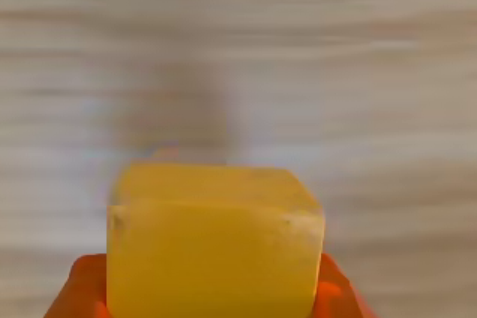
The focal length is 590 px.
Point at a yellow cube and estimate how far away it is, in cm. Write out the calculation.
Pixel: (213, 245)
Opposite edges: (107, 270), (315, 280)
Apparent size = sqrt((315 - 107)^2 + (280 - 270)^2) = 208 px
Physical size ≈ 4.2 cm
Distance from the camera = focal length * physical size / apparent size = 590 * 4.2 / 208 = 11.9 cm
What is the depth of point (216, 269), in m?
0.12
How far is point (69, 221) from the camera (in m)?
0.22
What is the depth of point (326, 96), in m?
0.21
